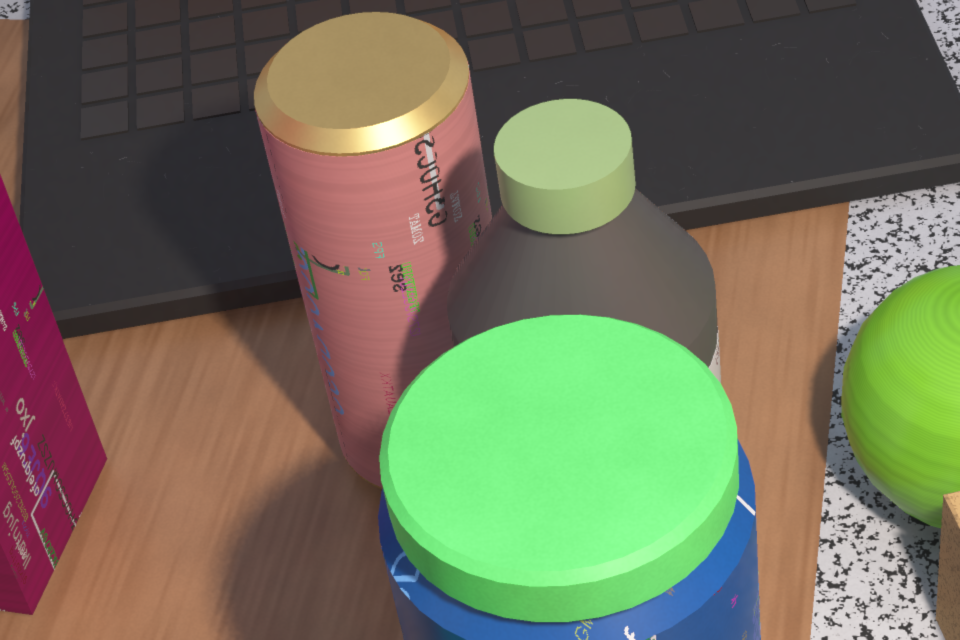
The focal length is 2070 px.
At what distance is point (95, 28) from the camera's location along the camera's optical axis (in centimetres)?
73.4

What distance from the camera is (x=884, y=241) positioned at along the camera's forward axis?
63.1 cm

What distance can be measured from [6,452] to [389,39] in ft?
0.489

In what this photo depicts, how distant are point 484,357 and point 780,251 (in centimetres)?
23.1

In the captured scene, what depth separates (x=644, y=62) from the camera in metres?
0.686

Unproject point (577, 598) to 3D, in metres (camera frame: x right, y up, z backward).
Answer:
(0.018, -0.052, -0.384)

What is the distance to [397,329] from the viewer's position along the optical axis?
1.735 ft

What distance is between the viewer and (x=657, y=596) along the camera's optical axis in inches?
15.51

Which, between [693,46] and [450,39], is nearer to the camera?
[450,39]

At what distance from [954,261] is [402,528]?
280 mm

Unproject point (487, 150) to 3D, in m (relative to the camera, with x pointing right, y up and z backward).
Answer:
(0.002, 0.054, -0.664)

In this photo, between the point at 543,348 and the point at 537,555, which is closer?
the point at 537,555

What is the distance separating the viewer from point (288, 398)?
614 millimetres

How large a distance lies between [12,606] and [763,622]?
0.667 feet

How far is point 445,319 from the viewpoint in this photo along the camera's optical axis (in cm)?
53.1

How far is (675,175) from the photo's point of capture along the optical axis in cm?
64.5

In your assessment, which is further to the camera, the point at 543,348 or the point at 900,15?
the point at 900,15
